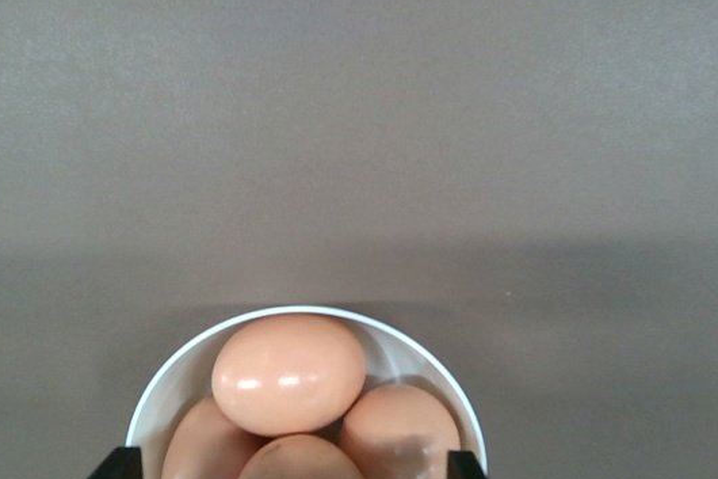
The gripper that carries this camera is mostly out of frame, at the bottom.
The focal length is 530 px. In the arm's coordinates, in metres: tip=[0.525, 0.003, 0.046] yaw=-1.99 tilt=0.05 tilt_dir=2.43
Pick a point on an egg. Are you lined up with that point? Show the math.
Egg: at (290, 371)
Going straight down, the gripper lands at: (299, 462)
Error right in the image ≈ -0.002 m
Error up in the image ≈ 0.029 m
Image right, in the arm's axes = (cos(yaw), sin(yaw)) = (cos(-1.99), sin(-1.99)) = (-0.407, -0.913)
Image up, in the arm's axes = (-sin(yaw), cos(yaw)) = (0.913, -0.407)
Move = error right · image right + error up · image up = -0.002 · (-0.407, -0.913) + 0.029 · (0.913, -0.407) = (0.027, -0.010) m
Goal = tip + move = (0.525, 0.003) + (0.027, -0.010) = (0.552, -0.007) m
Length of the move = √(0.027² + (-0.010)²) = 0.029 m
Lined up (within 0.02 m)? 0.029 ≥ 0.02, so no
